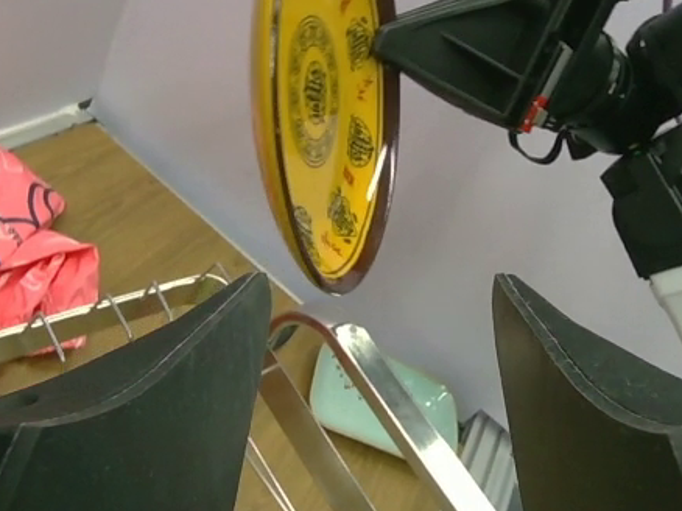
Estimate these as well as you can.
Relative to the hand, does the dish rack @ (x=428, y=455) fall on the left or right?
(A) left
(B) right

(B)

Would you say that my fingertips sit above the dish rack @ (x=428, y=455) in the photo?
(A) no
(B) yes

(B)

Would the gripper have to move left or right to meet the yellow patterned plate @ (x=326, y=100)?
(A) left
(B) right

(A)

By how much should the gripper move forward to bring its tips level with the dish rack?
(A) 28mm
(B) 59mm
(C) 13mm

(C)

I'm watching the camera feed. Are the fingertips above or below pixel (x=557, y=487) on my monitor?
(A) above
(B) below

(A)

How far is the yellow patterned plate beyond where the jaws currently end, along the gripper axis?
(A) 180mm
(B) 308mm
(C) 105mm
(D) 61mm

(C)

